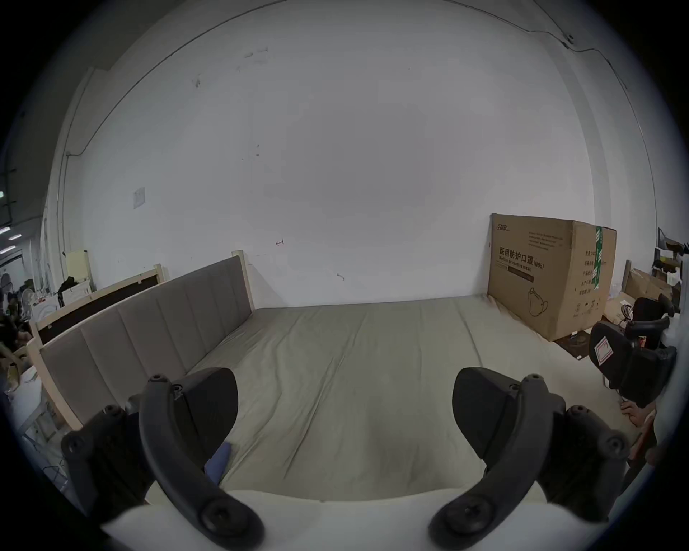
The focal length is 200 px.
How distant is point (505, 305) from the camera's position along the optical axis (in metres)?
0.91

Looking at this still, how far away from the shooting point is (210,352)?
2.480 ft

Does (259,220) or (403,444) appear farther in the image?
(259,220)

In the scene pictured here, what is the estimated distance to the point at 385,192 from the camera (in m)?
1.00

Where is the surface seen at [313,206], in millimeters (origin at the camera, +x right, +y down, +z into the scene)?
(-169, -379, 1051)

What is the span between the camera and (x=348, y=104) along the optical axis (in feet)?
2.83

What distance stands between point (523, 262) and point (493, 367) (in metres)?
0.58

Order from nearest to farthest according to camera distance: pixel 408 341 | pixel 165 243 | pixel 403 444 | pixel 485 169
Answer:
pixel 403 444, pixel 408 341, pixel 485 169, pixel 165 243

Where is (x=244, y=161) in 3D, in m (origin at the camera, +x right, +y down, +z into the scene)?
(-0.598, -0.689, 1.001)

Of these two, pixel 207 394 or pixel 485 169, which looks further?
pixel 485 169

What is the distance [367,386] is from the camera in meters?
0.56

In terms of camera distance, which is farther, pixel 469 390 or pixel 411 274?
pixel 411 274

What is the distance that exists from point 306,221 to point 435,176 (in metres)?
0.75

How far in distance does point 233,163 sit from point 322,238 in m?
0.74

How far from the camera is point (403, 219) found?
3.394ft

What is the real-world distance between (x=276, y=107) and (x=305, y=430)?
149.5cm

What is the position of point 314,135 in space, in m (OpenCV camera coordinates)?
(-0.167, -0.771, 0.934)

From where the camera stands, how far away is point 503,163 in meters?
0.86

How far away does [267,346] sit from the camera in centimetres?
80.6

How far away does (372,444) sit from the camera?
361 mm

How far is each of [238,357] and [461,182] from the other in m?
1.40

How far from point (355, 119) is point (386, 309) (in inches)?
41.47

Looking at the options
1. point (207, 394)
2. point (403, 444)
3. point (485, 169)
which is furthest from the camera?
point (485, 169)
